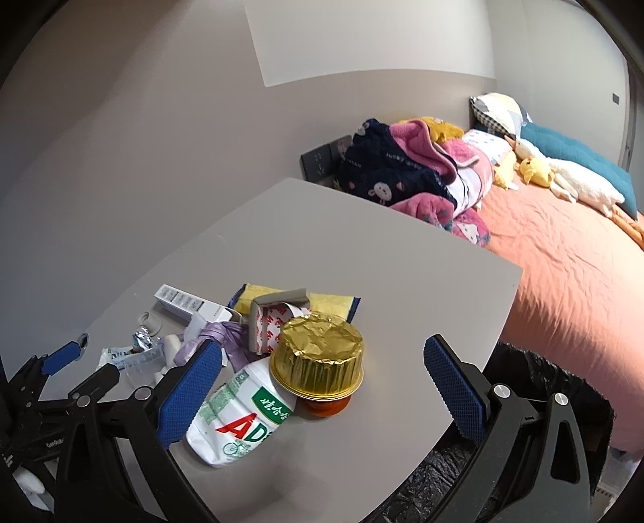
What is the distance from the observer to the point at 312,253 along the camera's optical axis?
1.112 ft

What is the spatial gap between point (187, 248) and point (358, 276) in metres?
0.324

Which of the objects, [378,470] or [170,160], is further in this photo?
[170,160]

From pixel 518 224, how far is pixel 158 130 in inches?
41.89

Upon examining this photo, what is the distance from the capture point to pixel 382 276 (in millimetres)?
289

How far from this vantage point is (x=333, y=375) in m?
0.168

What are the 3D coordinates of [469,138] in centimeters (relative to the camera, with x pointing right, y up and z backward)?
(81.6, 73.5, -104.9)

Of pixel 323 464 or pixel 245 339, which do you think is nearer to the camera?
pixel 323 464

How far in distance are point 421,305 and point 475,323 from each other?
0.211ft

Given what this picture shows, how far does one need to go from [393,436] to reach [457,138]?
0.850m

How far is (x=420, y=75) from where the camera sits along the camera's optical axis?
26.27 inches

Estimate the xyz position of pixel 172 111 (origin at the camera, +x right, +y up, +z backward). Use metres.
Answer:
(-0.251, 0.266, -0.291)

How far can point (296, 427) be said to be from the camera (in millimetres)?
186

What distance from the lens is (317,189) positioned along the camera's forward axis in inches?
18.53

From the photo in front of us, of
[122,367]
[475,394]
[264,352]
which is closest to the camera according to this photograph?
[475,394]

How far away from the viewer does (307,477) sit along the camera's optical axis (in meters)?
0.152

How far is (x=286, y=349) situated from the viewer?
17.8cm

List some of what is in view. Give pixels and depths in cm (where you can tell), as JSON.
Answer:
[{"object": "white bottle", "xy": [238, 414], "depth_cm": 16.6}, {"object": "black bin bag", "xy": [589, 410]}, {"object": "orange cover", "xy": [564, 274]}, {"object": "gold foil cup", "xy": [318, 362], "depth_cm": 16.6}]
